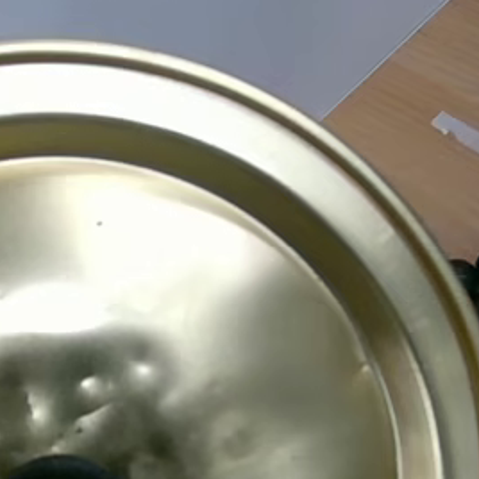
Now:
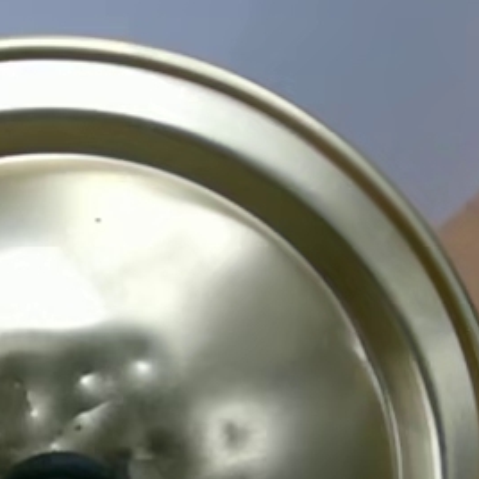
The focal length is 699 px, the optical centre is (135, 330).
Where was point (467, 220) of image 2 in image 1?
[366, 99]
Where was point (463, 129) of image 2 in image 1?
out of view
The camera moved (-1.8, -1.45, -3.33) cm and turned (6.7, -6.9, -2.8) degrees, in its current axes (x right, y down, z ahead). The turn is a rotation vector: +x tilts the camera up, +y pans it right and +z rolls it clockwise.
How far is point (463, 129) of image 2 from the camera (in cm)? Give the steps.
Same point in image 1: out of view, so can't triangulate
Depth ~ 44.7 cm
